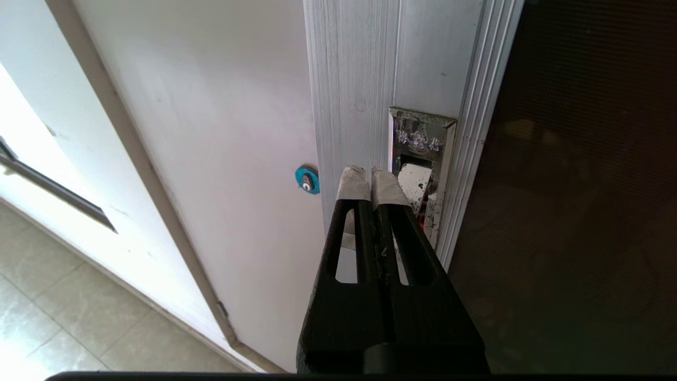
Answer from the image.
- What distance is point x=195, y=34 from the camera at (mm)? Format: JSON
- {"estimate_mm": 511}
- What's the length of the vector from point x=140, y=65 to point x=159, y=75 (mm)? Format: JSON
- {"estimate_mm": 51}
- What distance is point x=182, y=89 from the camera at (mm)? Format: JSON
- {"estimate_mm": 612}
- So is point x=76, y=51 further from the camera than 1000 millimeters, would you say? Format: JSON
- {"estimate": false}
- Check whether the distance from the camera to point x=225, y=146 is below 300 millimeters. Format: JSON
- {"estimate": false}
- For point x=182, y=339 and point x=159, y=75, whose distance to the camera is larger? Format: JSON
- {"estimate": "point x=182, y=339"}
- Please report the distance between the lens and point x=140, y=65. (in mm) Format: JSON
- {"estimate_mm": 638}
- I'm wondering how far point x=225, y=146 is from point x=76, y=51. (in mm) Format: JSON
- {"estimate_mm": 372}
